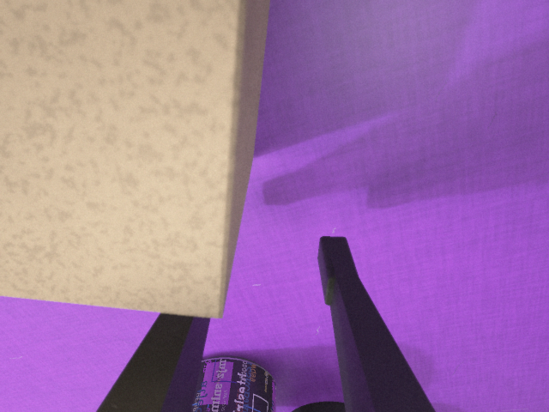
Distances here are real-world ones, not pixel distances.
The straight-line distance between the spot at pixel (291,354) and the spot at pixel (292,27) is seven inches.
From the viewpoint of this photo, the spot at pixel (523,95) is five inches away.
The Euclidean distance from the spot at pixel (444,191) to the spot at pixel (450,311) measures three inches.
